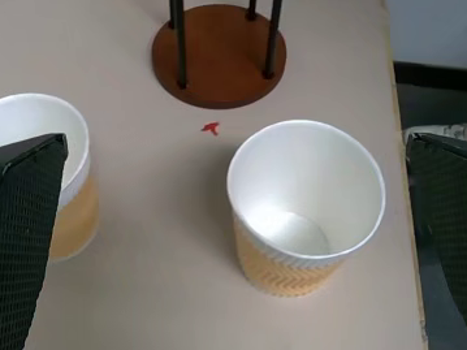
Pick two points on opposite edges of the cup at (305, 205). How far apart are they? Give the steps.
True size ≈ 7.1 cm
Endpoints: (234, 217), (383, 194)
Size in pixels = √((383 - 234)² + (217 - 194)²) = 151 px
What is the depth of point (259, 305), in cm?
29.2
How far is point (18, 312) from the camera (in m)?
0.078
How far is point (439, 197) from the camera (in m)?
0.092
